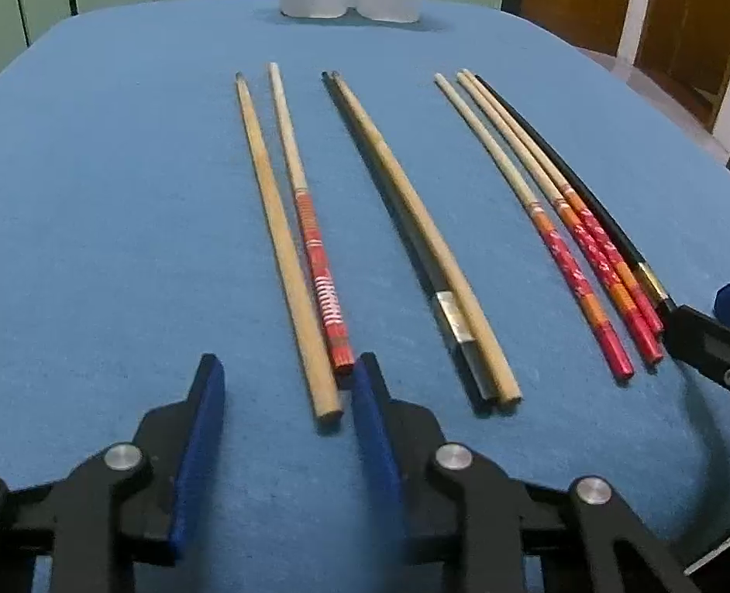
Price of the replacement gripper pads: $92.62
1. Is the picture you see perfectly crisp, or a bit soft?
It is a bit soft, with fine details slightly blurred.
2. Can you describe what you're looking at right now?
I see several chopsticks, some plain wood, some with red patterned ends and some black, laid out on a blue surface in front of dark gripper fingers.
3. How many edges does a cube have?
Twelve edges
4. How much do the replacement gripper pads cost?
The replacement gripper pads cost $92.62.
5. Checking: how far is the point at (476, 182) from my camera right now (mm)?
Approximately 209 mm
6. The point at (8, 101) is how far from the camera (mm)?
Approximately 246 mm
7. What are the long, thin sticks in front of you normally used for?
They look like chopsticks, which are normally used for picking up and eating food.
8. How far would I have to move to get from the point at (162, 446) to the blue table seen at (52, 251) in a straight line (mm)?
Approximately 117 mm
